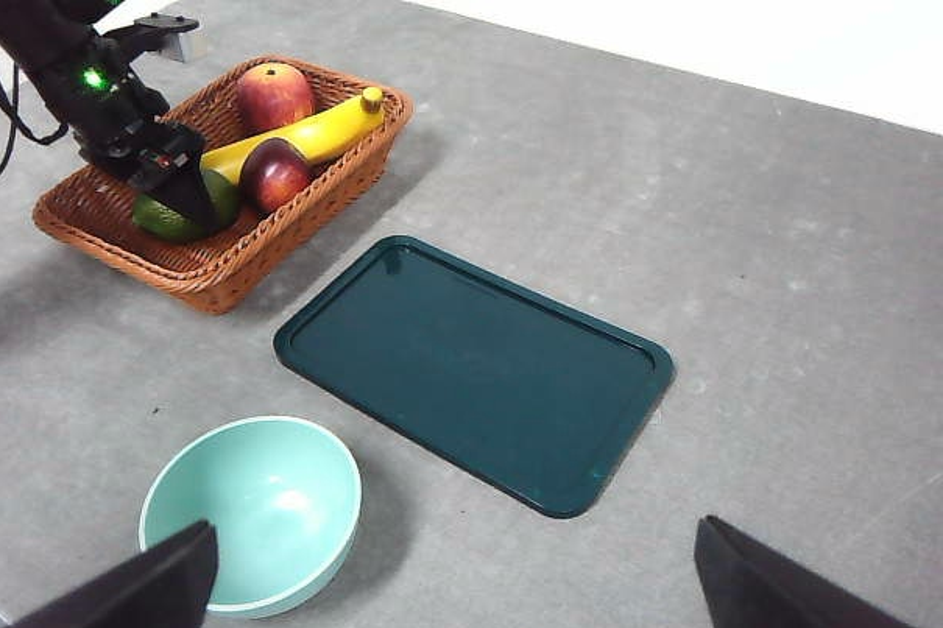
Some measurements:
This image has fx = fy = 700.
**To push the bowl @ (x=273, y=479) off the nearer of the photo's left and right edges, which side of it do I poke, right or left?**
right

**In a horizontally flipped, selfie-style version of this photo, is the bowl @ (x=273, y=479) on the left or right?**
right

